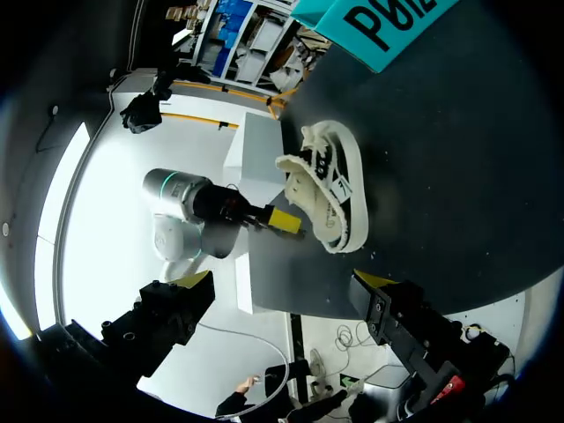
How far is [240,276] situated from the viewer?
142.8cm

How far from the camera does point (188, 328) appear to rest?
2.72 inches

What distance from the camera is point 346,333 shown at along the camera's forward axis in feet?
3.588

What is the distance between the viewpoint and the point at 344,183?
27.1 centimetres

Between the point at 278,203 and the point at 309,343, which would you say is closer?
the point at 278,203

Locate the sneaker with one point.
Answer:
(326, 189)

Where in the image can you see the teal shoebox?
(379, 21)

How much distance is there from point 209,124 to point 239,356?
94.81 inches

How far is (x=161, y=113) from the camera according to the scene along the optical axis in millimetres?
1206

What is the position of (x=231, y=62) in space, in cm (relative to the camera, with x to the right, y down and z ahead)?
(-66.5, -186.6, 174.9)

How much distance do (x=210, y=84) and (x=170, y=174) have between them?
2.257 m

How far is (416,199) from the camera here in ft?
0.667

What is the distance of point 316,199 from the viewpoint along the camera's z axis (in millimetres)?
308

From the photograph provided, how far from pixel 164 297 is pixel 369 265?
27.9cm

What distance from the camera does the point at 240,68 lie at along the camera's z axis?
1.724m

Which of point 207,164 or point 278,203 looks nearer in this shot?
point 278,203

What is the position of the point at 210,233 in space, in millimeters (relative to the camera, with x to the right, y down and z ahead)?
(-115, 38, 275)

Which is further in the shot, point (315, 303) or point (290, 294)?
point (290, 294)

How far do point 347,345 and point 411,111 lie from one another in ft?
4.833
